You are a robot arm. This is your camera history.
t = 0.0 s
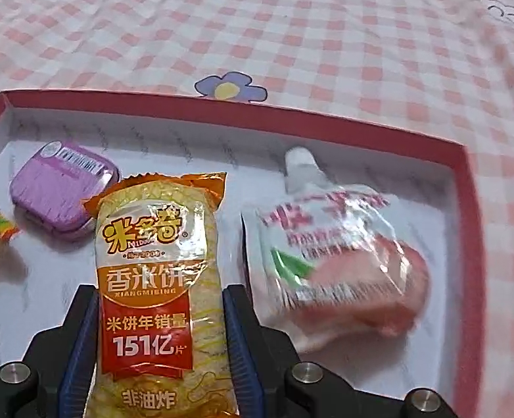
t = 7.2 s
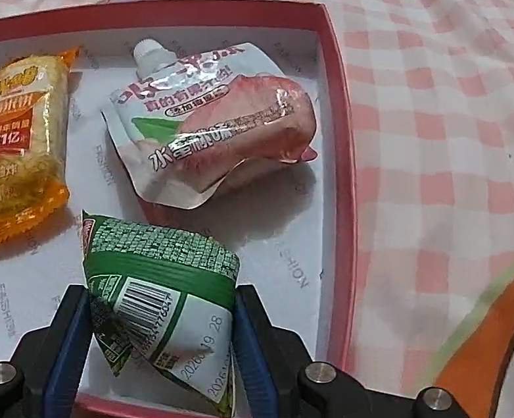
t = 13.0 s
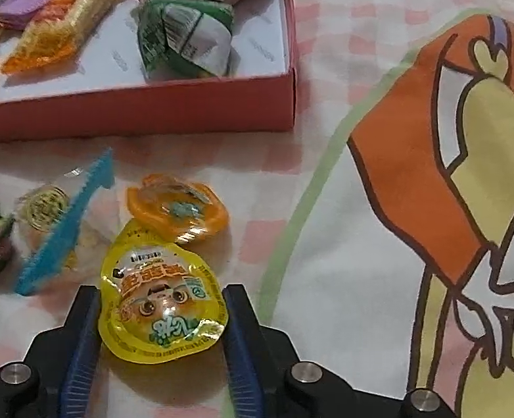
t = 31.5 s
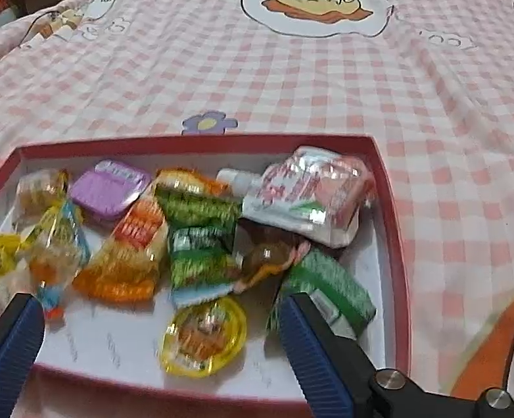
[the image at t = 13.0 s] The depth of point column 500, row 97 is 15.4 cm.
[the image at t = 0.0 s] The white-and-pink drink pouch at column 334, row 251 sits 15.5 cm from the camera.
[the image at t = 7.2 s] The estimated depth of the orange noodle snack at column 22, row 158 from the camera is 14.2 cm.
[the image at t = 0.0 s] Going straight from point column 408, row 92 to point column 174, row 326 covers 24.7 cm.
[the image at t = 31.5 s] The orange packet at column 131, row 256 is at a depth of 22.0 cm.
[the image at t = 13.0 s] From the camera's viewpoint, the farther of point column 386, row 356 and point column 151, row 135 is point column 151, row 135.
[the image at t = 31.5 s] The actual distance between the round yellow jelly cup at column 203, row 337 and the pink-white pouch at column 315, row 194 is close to 9.9 cm.
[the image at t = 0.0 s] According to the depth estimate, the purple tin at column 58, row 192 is 18.5 cm from the camera.
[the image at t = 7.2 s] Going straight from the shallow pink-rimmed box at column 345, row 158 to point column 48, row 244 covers 11.7 cm.
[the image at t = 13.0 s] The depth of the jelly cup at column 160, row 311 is 10.6 cm.
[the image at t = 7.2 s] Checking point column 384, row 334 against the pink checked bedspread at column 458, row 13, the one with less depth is point column 384, row 334.
